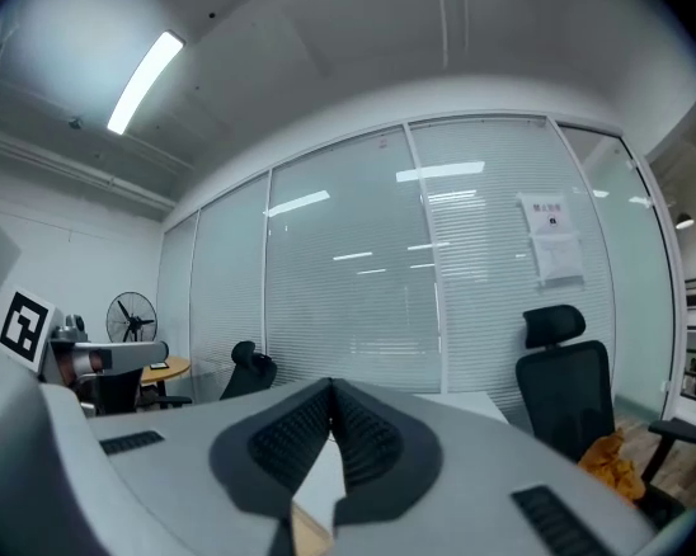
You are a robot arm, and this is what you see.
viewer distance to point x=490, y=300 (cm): 82.6
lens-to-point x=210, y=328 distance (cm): 141.4
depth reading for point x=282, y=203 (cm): 134.0
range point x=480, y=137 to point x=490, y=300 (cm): 103.2
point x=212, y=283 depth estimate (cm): 148.0
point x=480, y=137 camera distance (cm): 95.0
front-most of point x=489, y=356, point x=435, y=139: point x=489, y=356
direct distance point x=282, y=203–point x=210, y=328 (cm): 124.0
